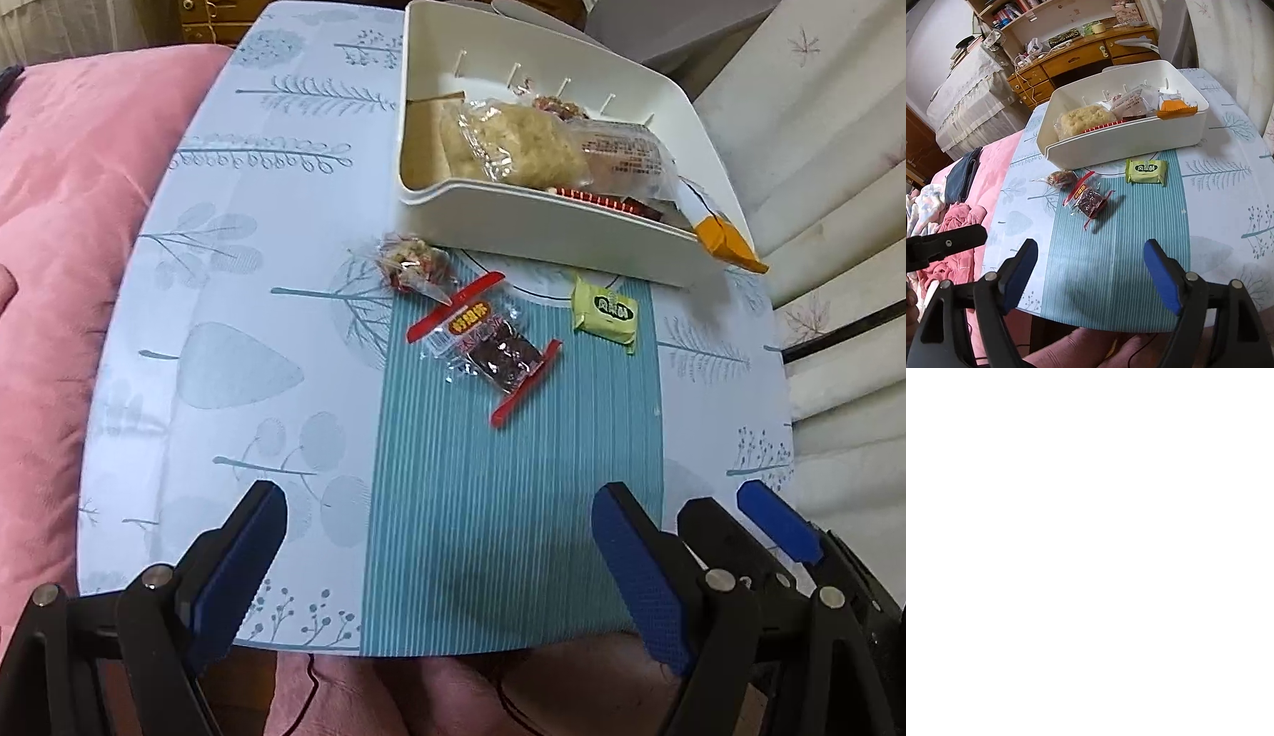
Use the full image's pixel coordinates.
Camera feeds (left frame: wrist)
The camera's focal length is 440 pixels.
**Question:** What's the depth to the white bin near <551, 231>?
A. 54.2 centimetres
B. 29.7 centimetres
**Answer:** B.

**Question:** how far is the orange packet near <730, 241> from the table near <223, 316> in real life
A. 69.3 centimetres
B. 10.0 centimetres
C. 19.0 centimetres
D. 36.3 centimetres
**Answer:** D.

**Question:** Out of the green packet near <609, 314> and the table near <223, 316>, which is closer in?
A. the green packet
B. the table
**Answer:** B.

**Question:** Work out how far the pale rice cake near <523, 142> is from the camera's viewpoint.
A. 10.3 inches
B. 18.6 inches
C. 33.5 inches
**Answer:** A.

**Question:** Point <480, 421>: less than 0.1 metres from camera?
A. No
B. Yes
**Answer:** A.

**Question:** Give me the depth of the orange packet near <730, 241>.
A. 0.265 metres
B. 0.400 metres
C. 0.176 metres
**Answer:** A.

